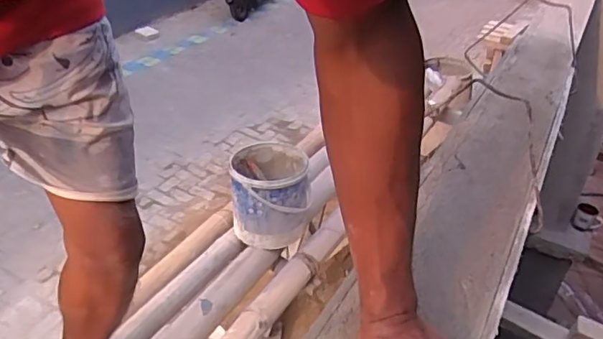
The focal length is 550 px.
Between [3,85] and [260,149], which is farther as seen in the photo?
[260,149]

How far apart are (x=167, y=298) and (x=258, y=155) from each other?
37.1 cm

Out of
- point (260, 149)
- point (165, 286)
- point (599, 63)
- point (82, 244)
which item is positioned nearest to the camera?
point (82, 244)

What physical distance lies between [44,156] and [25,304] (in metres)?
2.365

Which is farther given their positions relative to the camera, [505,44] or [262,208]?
[505,44]

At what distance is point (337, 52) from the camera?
0.383m

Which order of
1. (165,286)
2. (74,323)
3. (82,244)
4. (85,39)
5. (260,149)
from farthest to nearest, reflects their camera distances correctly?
(260,149)
(165,286)
(74,323)
(82,244)
(85,39)

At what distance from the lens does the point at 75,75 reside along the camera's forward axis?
560mm

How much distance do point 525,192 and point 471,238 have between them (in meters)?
0.113

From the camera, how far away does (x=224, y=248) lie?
1.244 meters

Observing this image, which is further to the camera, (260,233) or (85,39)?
(260,233)

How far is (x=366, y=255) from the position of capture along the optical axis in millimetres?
443

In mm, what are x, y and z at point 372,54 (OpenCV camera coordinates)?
(48, -77, 372)

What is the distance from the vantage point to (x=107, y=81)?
0.588m

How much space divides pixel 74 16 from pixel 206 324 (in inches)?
26.76

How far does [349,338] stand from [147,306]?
717 mm

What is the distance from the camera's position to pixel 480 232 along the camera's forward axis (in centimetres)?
64.5

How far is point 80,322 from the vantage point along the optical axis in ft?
2.505

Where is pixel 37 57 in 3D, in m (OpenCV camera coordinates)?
(-0.263, -0.111, 0.549)

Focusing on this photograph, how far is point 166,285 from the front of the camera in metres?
1.144

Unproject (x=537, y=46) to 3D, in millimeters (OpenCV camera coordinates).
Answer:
(476, -249, 1112)

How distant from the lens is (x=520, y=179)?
72.3cm

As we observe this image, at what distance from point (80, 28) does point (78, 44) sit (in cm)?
1.8
